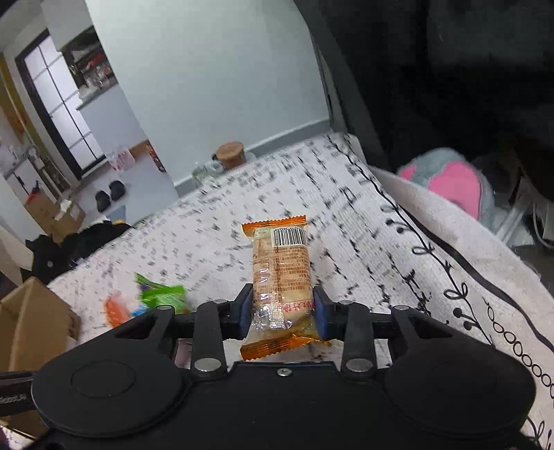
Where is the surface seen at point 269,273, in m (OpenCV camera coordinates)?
(-0.008, 0.025, 0.141)

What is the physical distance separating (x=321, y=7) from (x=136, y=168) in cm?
212.9

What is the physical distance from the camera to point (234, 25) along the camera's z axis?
0.885 metres

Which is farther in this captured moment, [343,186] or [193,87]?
[193,87]

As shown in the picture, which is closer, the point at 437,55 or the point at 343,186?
the point at 437,55

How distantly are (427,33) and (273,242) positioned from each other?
0.205 meters

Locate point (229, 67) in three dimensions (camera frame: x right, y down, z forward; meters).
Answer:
(-0.255, -0.746, 1.020)

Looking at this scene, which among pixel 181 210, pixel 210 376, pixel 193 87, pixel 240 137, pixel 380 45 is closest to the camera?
pixel 210 376

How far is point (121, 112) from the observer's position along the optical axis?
1830mm

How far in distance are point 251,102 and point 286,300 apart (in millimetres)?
1235

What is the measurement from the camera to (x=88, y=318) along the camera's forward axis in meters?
0.260

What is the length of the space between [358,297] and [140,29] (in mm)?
1286

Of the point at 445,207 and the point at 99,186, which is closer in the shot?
the point at 445,207

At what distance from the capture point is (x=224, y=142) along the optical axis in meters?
1.252

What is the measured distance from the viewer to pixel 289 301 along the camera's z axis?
12.8cm

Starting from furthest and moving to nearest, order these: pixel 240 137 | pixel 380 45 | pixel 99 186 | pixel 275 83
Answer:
1. pixel 99 186
2. pixel 240 137
3. pixel 275 83
4. pixel 380 45

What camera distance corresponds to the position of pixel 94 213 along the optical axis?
1.571 meters

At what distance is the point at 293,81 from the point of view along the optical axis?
114.7 cm

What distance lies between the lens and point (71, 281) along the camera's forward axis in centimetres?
32.3

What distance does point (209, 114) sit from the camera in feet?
3.730

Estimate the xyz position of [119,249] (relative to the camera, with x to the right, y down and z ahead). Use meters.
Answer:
(-0.246, 0.031, 0.330)

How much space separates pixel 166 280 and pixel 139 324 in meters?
0.202

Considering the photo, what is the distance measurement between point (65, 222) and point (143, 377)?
6.666 feet
